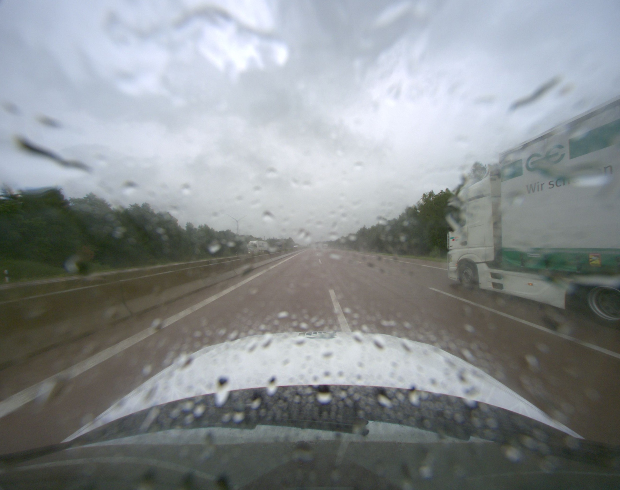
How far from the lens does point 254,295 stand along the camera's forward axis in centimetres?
717

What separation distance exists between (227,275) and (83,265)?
29749mm

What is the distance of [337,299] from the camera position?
20.8 feet

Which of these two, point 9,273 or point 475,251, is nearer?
point 475,251

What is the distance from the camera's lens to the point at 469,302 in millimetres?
6036

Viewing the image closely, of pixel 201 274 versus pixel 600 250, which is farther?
pixel 201 274

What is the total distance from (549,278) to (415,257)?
22105 millimetres

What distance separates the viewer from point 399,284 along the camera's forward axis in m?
8.75

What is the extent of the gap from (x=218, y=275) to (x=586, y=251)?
1103cm

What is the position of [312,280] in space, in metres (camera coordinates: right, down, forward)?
(-0.07, 1.57, 9.94)

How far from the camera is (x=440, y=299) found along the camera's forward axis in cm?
634

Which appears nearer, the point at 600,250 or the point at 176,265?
the point at 600,250

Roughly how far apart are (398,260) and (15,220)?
185ft

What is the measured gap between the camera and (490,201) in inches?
269

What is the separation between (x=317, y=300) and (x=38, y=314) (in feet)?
17.4

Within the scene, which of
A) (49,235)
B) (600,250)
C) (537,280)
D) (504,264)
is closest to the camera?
(600,250)

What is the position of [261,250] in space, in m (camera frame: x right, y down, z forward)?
(-4.99, 0.66, 21.73)

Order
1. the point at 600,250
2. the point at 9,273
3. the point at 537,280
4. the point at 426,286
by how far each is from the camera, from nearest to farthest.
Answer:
the point at 600,250 → the point at 537,280 → the point at 426,286 → the point at 9,273

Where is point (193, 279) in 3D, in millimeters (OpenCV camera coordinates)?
(-4170, 1227, 7989)

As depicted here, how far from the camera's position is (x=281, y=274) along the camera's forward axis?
1221cm

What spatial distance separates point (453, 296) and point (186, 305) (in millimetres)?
7288

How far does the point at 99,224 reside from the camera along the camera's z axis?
192ft

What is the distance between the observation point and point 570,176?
15.3ft
